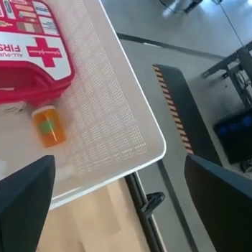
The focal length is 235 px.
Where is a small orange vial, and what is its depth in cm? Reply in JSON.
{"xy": [47, 126], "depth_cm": 37.8}
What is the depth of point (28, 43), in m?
0.331
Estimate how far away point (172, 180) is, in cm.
187.3
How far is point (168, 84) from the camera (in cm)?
238.5
